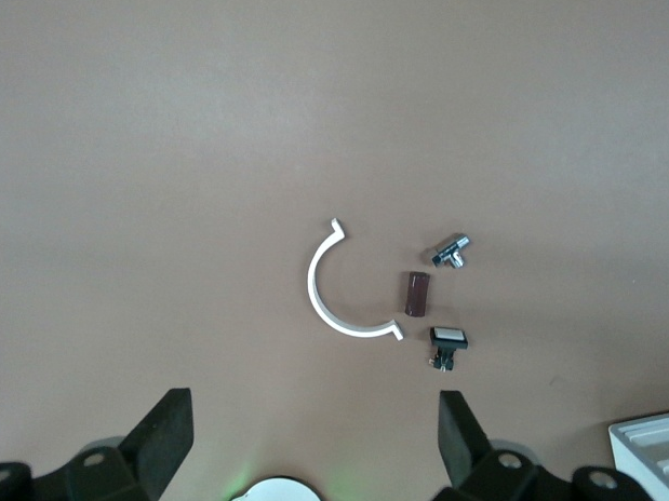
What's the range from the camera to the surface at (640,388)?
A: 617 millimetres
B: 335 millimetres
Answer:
A
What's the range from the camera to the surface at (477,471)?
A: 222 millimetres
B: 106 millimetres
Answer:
B
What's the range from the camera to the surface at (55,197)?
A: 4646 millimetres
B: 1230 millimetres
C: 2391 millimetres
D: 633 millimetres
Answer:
D
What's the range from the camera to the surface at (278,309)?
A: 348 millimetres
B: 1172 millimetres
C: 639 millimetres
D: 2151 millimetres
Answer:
C
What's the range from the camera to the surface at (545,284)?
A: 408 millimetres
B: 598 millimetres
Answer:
B
